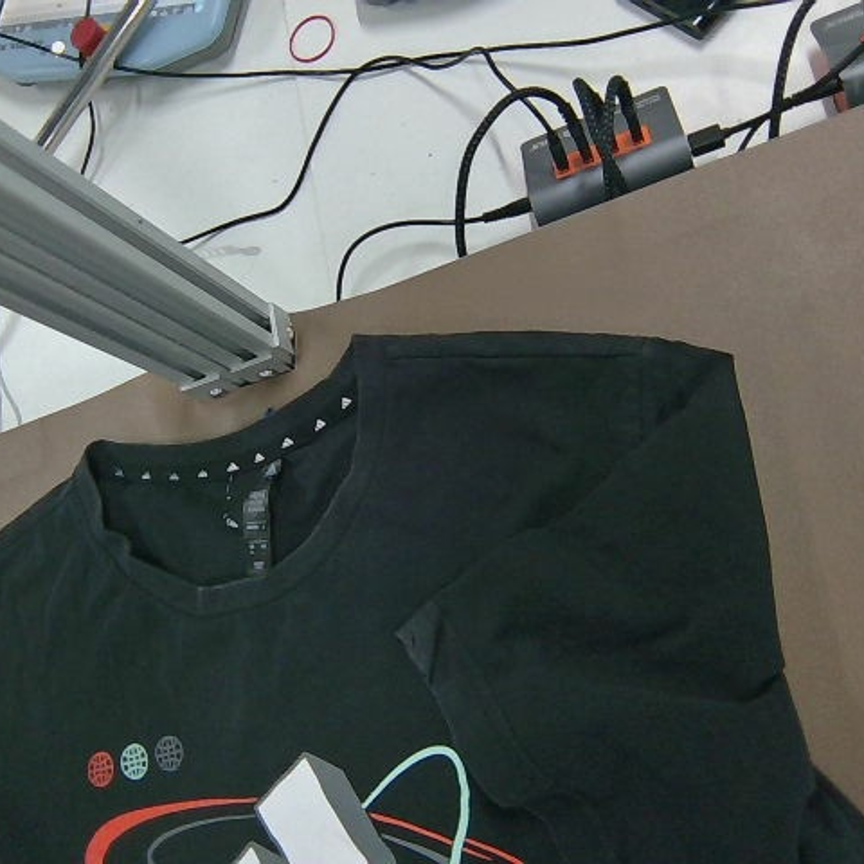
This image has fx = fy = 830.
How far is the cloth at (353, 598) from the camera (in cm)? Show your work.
Real span ≈ 21.7 cm
Edges: (353, 341), (353, 787)
Span in pixels = 787 − 341 = 446 px
Depth = focal length × real span / span in pixels = 830 × 21.7 / 446 = 40.4 cm
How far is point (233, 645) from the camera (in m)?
0.43
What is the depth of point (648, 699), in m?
0.32
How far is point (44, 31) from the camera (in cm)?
75.3
